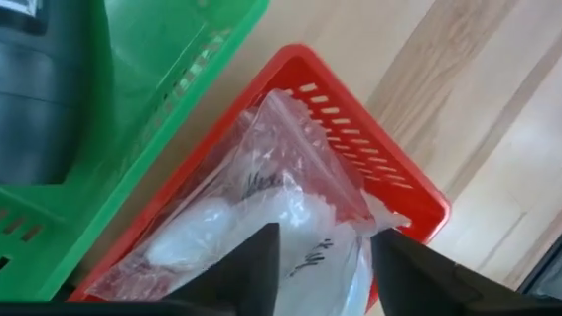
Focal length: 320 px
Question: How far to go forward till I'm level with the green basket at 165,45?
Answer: Approximately 6.2 cm.

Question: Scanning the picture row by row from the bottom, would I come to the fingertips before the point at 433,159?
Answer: Yes.

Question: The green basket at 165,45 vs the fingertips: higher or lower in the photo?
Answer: In the photo, the green basket at 165,45 appears higher than the fingertips.

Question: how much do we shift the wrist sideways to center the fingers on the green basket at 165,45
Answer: Looks like 7.2 cm left.

